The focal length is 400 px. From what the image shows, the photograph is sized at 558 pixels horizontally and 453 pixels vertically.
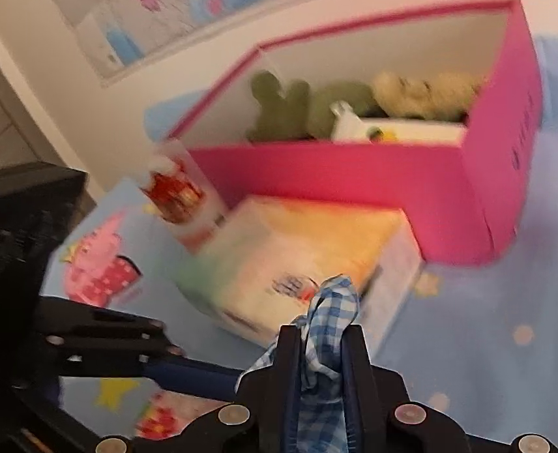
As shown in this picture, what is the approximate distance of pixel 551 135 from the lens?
24.4cm

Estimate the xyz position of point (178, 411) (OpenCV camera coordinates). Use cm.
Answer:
(-5.9, 10.4, 20.7)

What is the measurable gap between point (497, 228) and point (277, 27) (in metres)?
0.36

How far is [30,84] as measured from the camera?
1.25 m

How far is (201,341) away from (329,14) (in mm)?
337

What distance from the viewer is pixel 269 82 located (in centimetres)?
35.4

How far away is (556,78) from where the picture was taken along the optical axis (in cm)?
24.3

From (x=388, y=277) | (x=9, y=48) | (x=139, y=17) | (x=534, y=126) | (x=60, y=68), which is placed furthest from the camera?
(x=9, y=48)

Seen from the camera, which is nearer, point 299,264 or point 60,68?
point 299,264

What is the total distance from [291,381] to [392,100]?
0.824ft

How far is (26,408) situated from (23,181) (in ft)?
0.25

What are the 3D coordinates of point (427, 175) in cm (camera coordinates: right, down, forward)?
(6.8, -2.4, 17.4)

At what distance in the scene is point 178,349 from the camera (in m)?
0.20

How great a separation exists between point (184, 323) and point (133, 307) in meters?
0.08

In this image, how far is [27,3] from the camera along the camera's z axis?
80.9 cm

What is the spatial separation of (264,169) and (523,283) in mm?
168

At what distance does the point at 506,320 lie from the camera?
0.18m

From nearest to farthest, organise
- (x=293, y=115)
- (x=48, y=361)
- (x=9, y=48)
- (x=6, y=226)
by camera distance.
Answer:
(x=6, y=226)
(x=48, y=361)
(x=293, y=115)
(x=9, y=48)

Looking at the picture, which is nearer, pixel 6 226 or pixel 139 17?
pixel 6 226

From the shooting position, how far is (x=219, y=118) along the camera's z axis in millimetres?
386

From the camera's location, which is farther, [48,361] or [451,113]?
[451,113]

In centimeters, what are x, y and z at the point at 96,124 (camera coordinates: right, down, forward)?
(-54.0, -29.5, 106.9)

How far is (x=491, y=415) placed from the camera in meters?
0.15
